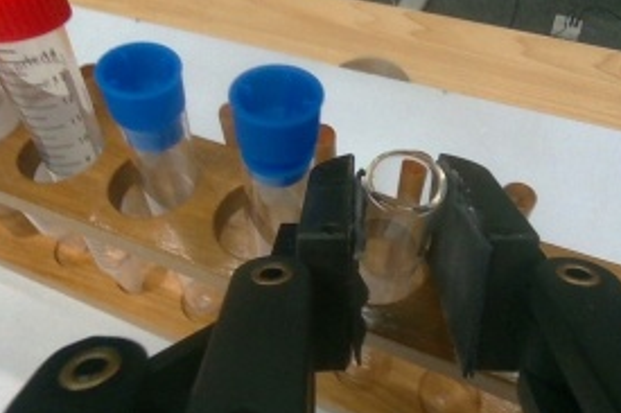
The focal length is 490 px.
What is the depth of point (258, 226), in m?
0.113
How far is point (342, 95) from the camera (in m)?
0.267
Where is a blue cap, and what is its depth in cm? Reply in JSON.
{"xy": [276, 95], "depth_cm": 8.7}
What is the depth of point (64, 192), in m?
0.123
